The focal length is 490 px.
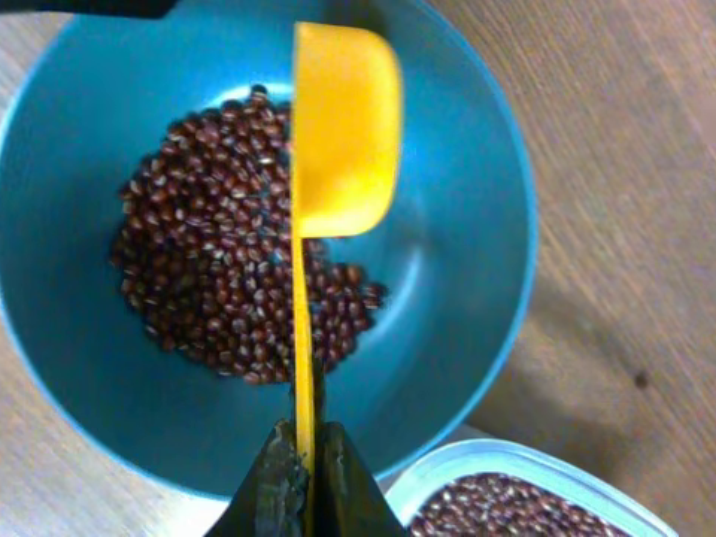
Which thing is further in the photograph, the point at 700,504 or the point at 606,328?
the point at 700,504

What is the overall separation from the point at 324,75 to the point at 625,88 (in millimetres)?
201

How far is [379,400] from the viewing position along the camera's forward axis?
0.655 ft

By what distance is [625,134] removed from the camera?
26.3 cm

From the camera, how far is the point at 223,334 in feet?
0.689

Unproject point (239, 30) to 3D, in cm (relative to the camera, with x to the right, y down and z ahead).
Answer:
(-4.1, -8.1, 16.2)

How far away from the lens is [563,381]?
0.283 meters

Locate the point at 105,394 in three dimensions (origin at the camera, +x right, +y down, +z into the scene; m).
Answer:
(-0.091, 0.045, 0.166)

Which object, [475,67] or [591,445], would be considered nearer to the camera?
[475,67]

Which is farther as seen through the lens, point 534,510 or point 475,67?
point 534,510

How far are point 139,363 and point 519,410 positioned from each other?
0.207m

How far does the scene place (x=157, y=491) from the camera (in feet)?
0.874

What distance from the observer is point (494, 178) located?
0.552 feet

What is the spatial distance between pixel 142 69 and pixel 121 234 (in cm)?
7.0

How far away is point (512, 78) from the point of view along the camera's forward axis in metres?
0.251

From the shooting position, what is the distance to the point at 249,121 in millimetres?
198

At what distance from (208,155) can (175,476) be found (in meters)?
0.124
